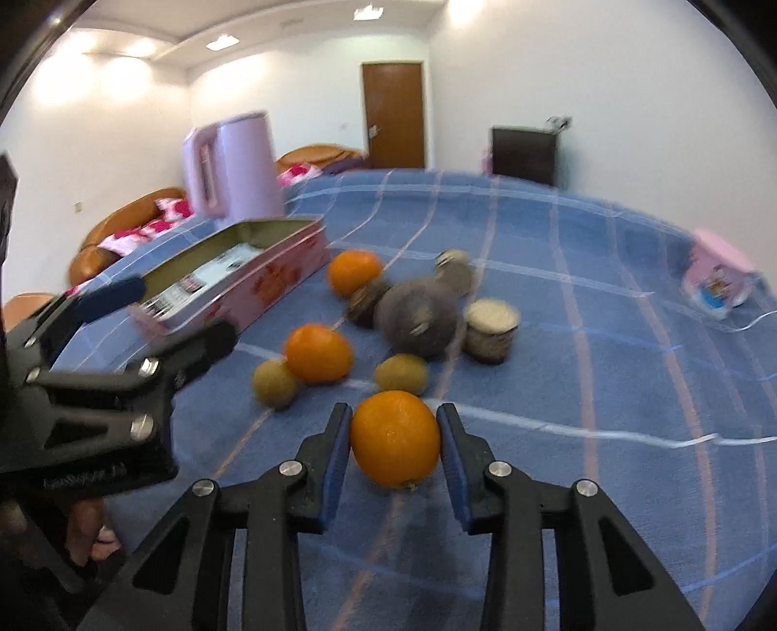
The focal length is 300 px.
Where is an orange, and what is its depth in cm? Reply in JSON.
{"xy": [395, 444], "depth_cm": 9.4}
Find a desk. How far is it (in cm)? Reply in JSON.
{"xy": [607, 389], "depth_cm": 14.8}
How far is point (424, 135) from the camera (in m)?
3.590
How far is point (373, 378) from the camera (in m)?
0.172
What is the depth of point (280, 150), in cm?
338.5
